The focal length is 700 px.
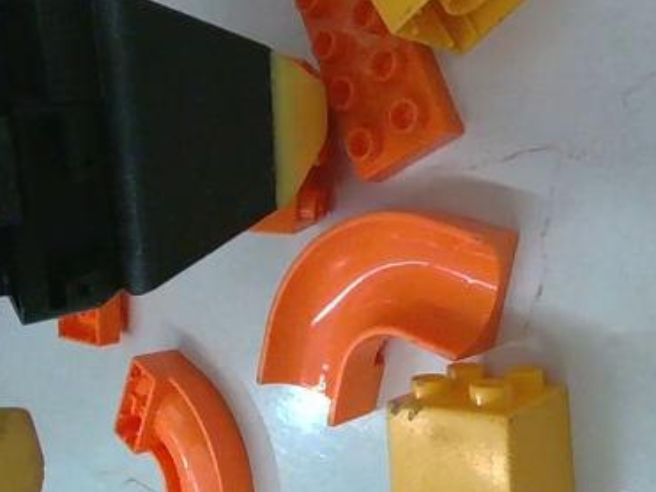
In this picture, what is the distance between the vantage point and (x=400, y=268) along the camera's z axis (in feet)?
0.597

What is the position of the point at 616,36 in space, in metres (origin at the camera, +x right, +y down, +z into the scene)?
(0.066, -0.048, 0.153)

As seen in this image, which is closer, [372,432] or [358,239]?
[358,239]

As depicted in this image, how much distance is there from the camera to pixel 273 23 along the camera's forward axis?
0.742 feet

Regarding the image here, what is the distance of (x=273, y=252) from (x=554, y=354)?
0.099 meters

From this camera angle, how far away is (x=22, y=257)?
13.3 centimetres

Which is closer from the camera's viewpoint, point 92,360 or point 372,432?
point 372,432

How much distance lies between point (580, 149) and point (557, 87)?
0.016 meters

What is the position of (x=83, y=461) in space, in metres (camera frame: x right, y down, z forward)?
(-0.106, 0.093, 0.316)

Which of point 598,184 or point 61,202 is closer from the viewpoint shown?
point 61,202

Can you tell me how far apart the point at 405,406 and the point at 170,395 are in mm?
117

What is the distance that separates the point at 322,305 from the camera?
0.201 m

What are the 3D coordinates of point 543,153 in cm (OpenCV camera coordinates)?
(5.3, -2.3, 16.6)

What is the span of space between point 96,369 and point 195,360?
0.225 ft

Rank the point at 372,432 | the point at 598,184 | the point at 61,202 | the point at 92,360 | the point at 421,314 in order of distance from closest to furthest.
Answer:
the point at 61,202 → the point at 598,184 → the point at 421,314 → the point at 372,432 → the point at 92,360

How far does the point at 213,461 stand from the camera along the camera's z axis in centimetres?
23.9

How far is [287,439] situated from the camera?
230 mm

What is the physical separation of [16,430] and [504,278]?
0.116 metres

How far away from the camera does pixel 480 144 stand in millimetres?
178

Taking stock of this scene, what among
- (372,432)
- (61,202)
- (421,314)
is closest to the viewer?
(61,202)

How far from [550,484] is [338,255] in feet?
0.256

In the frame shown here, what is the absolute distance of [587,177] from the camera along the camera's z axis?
160 mm

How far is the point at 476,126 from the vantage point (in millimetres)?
178
